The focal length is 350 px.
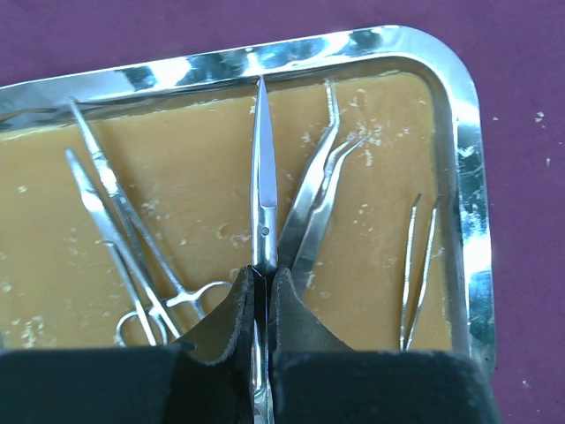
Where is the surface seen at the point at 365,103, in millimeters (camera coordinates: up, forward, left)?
(50, 154, -35)

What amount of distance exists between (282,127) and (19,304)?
157 mm

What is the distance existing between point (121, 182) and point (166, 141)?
2.9cm

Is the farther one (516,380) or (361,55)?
(516,380)

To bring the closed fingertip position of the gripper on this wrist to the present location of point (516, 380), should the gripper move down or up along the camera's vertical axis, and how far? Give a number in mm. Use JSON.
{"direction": "down", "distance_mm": 61}

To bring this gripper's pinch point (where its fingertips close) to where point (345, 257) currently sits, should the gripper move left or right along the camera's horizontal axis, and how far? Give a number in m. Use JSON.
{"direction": "right", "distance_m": 0.036}

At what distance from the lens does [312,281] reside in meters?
0.167

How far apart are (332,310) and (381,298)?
25 mm

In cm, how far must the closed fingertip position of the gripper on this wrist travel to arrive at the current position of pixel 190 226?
4.6

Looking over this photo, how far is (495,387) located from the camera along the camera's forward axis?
176 millimetres

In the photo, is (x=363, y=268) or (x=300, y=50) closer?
(x=300, y=50)

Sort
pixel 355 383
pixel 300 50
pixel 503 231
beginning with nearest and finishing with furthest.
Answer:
pixel 355 383, pixel 300 50, pixel 503 231

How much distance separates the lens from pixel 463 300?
0.162 metres

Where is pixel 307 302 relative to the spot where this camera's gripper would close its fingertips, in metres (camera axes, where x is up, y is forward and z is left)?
(-0.019, 0.021, -0.018)

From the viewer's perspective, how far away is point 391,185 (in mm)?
160

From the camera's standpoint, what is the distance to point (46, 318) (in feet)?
0.563

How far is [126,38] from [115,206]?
0.076 metres

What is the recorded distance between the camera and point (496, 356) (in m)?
0.174

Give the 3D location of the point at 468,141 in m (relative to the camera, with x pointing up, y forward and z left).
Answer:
(0.032, 0.150, -0.079)

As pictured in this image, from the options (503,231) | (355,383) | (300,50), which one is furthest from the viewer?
(503,231)

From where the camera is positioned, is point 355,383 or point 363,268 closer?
point 355,383

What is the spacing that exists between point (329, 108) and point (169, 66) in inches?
2.81

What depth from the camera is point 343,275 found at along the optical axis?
167 millimetres

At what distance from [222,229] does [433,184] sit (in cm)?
10.2

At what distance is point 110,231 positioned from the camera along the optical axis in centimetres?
16.1

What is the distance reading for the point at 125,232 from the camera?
16.3 centimetres

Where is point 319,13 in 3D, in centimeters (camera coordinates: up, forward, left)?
(8.8, 15.0, -1.4)
